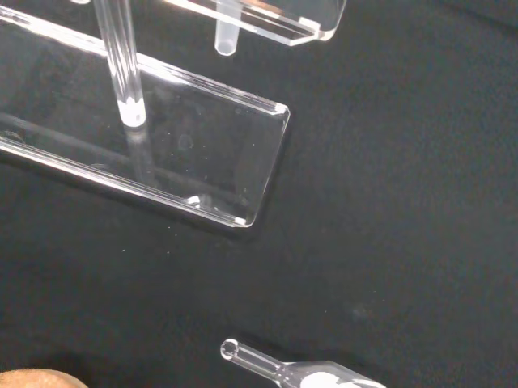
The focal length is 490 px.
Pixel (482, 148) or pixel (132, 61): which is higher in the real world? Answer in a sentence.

It's pixel (132, 61).

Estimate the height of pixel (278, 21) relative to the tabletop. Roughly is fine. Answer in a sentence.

Its height is 183 millimeters.

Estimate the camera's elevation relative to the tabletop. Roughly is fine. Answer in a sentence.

The camera is at 310 millimeters.

